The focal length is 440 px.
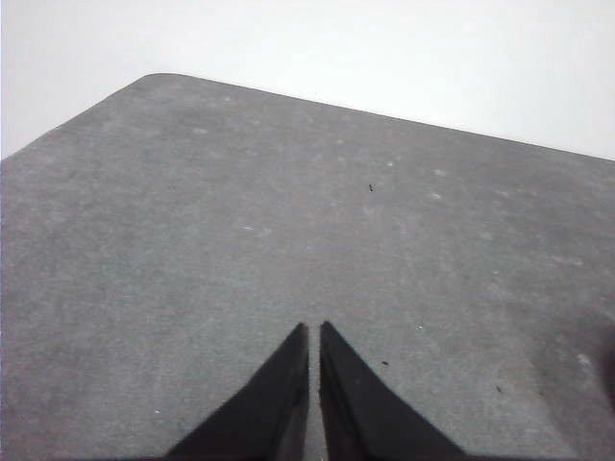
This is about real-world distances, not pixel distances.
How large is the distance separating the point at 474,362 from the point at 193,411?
181mm

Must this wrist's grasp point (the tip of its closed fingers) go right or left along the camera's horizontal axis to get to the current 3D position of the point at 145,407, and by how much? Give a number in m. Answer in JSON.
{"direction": "left", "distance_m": 0.087}

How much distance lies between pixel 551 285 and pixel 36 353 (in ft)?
1.277

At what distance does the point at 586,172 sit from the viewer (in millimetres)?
665

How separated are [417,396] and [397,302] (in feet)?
0.270

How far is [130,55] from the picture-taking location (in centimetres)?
68.7

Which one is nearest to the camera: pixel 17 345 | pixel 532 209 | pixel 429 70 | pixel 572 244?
pixel 17 345

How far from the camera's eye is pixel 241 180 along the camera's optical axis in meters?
0.447

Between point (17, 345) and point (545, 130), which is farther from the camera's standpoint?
point (545, 130)

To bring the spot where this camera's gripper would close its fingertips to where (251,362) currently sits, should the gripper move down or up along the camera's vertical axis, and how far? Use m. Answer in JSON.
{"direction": "down", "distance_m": 0.048}

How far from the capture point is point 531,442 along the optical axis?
24.8 centimetres

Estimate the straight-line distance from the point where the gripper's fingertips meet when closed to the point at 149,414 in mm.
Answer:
144

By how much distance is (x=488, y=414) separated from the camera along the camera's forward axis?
0.259 m

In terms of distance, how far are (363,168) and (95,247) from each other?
1.028 ft

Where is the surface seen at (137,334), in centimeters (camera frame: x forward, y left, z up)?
(26.2, 10.6, -6.2)

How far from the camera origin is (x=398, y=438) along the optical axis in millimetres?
71

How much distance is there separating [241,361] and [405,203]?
0.276m

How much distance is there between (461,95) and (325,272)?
493mm

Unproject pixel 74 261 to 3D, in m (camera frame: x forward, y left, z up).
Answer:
(0.305, 0.167, -0.021)

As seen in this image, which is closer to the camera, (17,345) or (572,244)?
(17,345)

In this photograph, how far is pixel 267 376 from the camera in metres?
0.092

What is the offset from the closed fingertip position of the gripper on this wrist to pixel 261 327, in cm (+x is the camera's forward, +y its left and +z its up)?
(16.0, 3.5, -3.4)

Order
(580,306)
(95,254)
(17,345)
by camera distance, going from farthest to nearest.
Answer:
(580,306) → (95,254) → (17,345)

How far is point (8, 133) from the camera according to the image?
75.8 cm

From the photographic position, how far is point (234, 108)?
2.045 ft

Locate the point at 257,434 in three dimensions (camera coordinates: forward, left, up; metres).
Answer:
(0.073, 0.010, -0.034)

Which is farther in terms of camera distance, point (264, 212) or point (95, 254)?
point (264, 212)
